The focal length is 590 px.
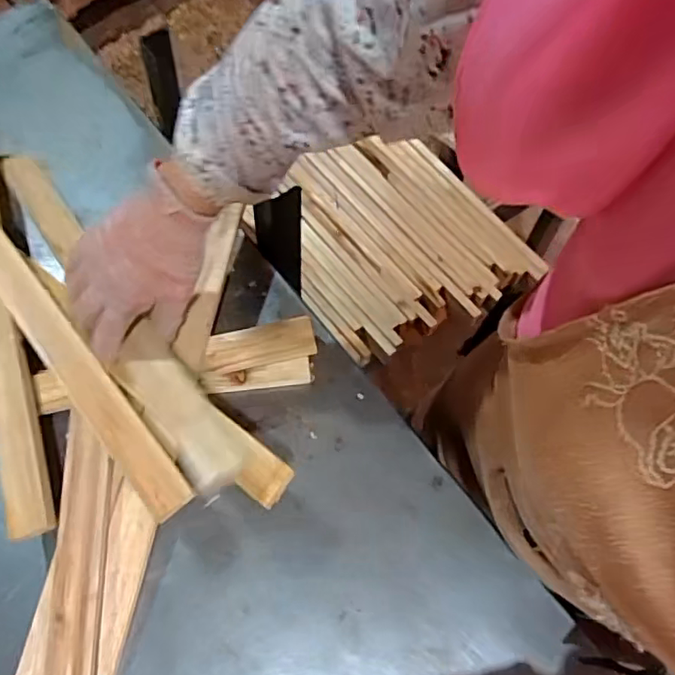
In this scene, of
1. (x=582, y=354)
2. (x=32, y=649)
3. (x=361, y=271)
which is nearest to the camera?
(x=582, y=354)

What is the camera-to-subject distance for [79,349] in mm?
543

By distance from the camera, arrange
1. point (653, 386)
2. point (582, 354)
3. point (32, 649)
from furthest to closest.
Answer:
point (32, 649), point (582, 354), point (653, 386)

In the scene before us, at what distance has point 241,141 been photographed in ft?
1.422

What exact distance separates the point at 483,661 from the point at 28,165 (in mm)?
756

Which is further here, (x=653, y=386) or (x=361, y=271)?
(x=361, y=271)

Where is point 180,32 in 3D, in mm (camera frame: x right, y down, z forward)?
(-552, -1042, 2107)

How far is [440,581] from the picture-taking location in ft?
1.825

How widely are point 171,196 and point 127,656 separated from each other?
0.403 meters

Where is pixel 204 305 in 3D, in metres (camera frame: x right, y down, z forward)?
(-0.140, -0.032, 0.609)

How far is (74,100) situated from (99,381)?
47.3cm

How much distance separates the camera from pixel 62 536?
502 mm

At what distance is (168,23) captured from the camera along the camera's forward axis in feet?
6.988

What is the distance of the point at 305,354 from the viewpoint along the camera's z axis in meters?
0.622

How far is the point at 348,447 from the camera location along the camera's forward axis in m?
0.603

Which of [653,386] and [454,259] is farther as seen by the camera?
[454,259]

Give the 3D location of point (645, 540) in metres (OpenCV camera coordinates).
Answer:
(0.115, 0.077, 0.226)

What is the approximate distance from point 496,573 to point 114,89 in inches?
30.21

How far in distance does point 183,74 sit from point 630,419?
2074 mm

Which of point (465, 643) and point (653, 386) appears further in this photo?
point (465, 643)

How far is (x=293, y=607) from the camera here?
534 millimetres

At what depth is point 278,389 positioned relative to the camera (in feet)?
2.061

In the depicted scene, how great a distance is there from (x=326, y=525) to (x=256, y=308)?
0.845 ft
